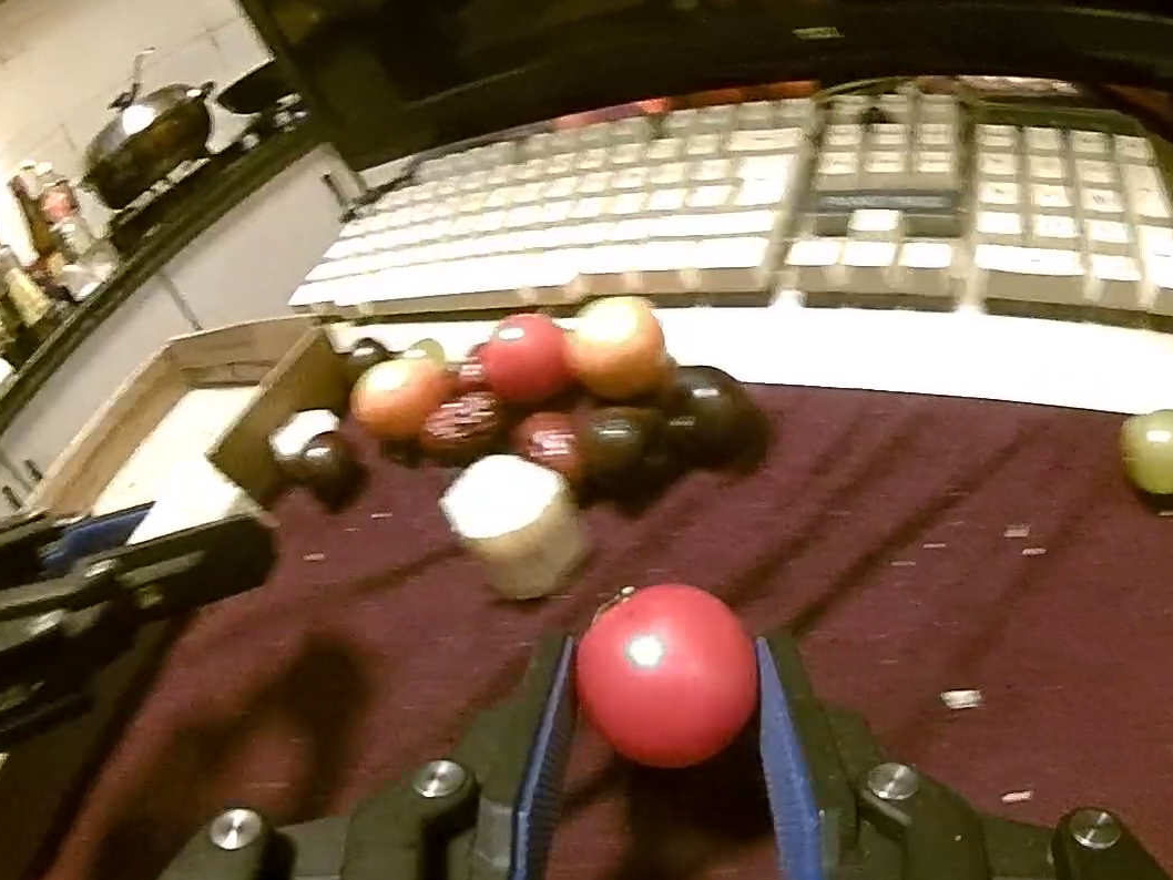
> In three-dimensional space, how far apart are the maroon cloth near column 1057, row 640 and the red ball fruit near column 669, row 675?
The maroon cloth and the red ball fruit are 8.6 centimeters apart.
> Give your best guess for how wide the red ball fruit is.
The breadth of the red ball fruit is about 3.0 centimeters.
